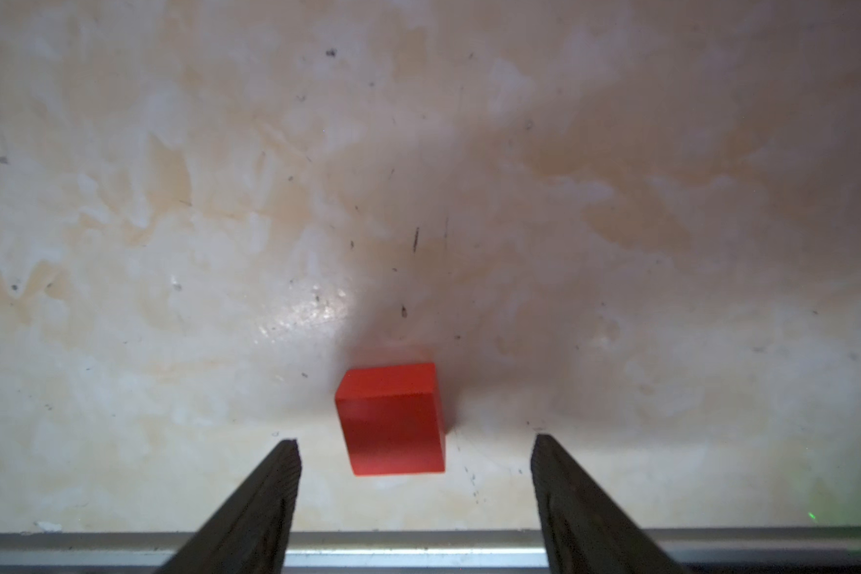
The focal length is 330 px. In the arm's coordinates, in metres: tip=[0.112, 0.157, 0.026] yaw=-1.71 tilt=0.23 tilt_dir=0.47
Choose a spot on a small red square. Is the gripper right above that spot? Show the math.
Small red square: at (385, 399)
Spot straight below the gripper: (412, 443)
Gap right in the picture ≈ -0.008 m
Gap up in the picture ≈ 0.014 m
Picture right, in the arm's axes = (cos(yaw), sin(yaw)) = (cos(-1.71), sin(-1.71)) = (-0.139, -0.990)
Picture up, in the arm's axes = (-sin(yaw), cos(yaw)) = (0.990, -0.139)
Move = gap right × picture right + gap up × picture up = -0.008 × (-0.139, -0.990) + 0.014 × (0.990, -0.139) = (0.015, 0.006) m
Target = tip + move = (0.112, 0.157) + (0.015, 0.006) = (0.127, 0.163) m
Distance to move = √(0.015² + 0.006²) = 0.016 m
Lined up (within 0.02 m)? 0.016 < 0.02, so yes
